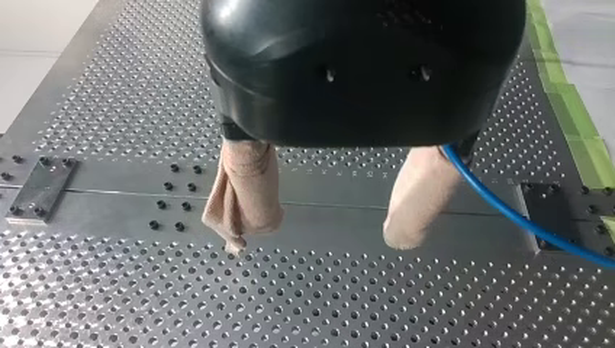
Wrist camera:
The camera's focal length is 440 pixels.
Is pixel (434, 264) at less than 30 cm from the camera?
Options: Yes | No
No
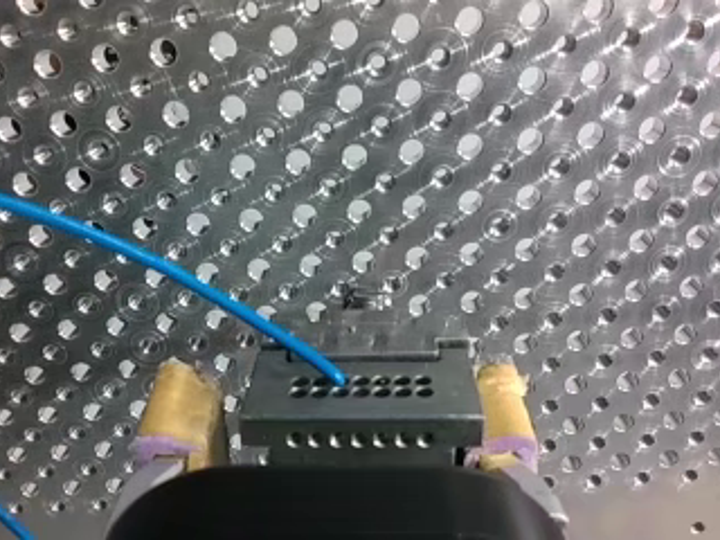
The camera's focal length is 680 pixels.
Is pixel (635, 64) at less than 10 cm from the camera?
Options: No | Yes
No
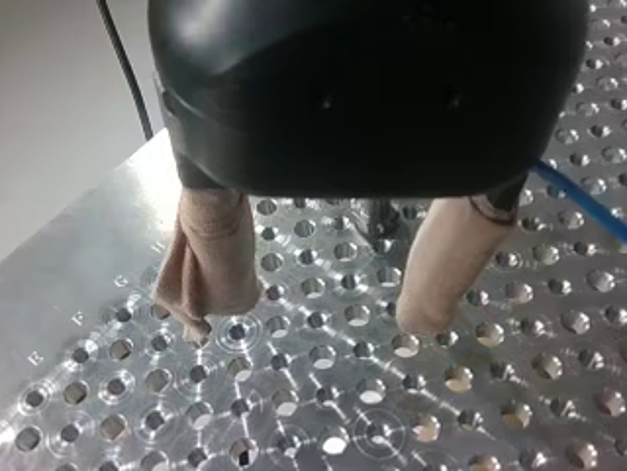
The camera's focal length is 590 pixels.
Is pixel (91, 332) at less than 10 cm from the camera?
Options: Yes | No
No
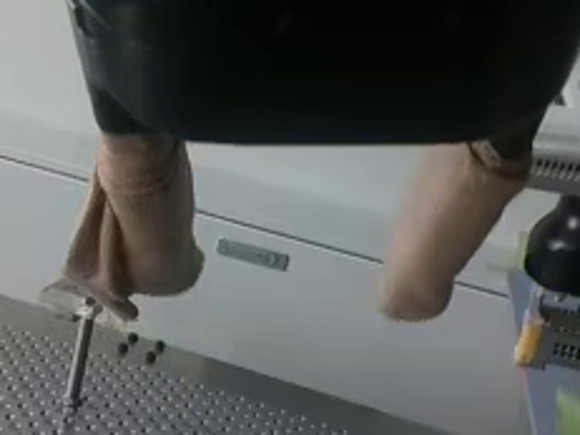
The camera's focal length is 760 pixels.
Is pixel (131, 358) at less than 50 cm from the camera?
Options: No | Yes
No
